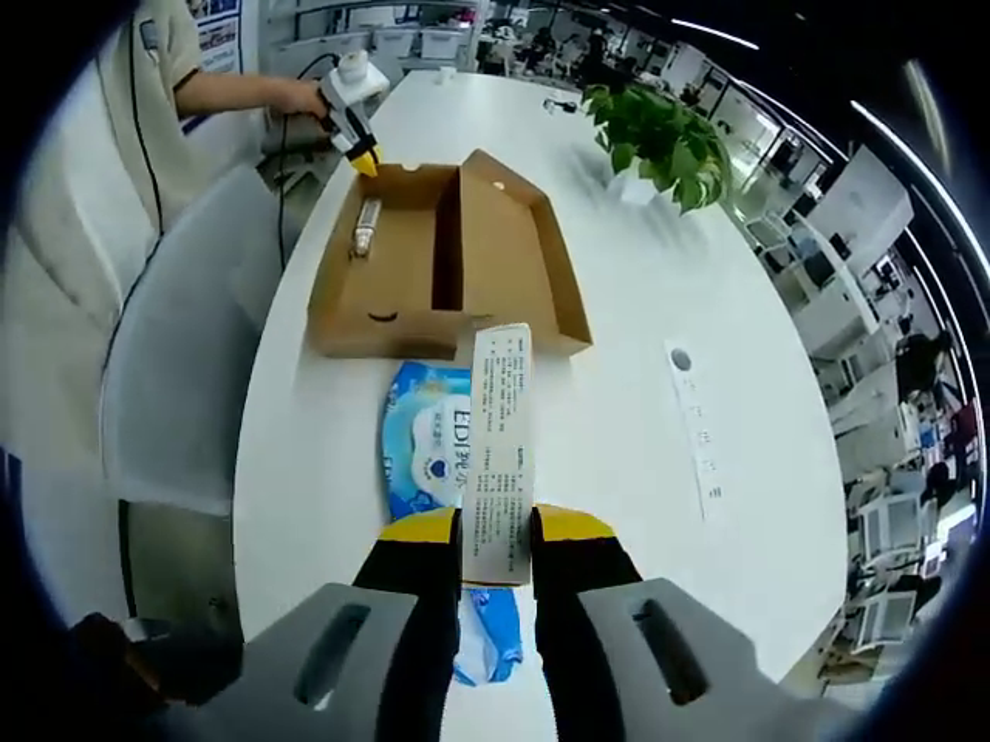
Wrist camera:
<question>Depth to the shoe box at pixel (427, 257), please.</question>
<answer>About 439 millimetres.</answer>
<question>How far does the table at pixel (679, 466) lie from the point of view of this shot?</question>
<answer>About 366 millimetres.</answer>
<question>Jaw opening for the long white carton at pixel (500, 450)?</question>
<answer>About 25 millimetres.</answer>
